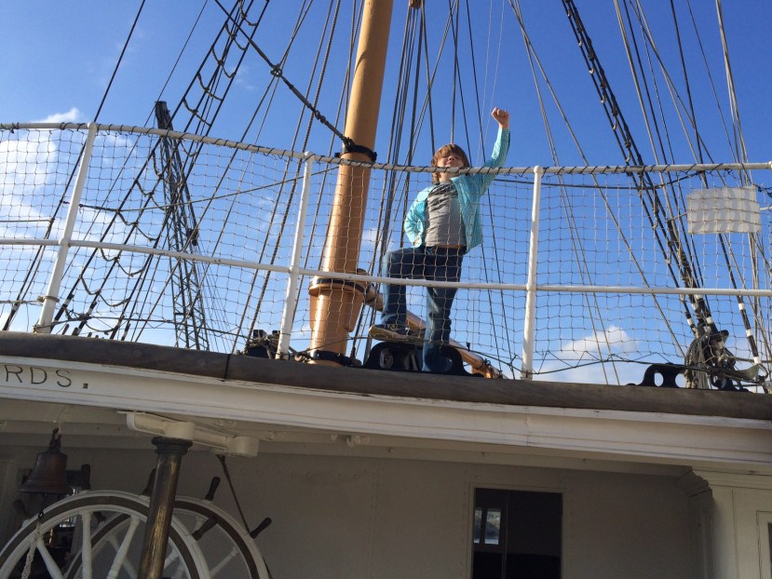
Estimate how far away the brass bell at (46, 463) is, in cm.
384.2
